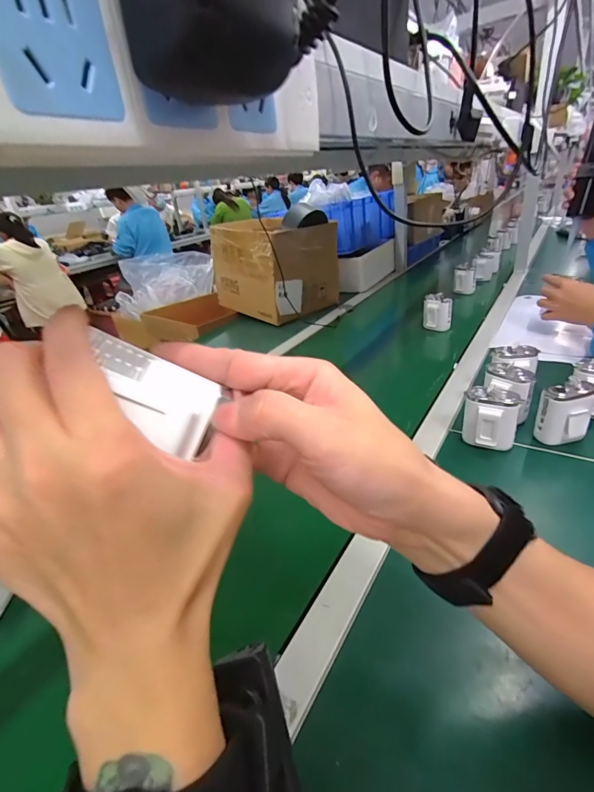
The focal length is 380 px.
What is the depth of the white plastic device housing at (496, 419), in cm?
55.0
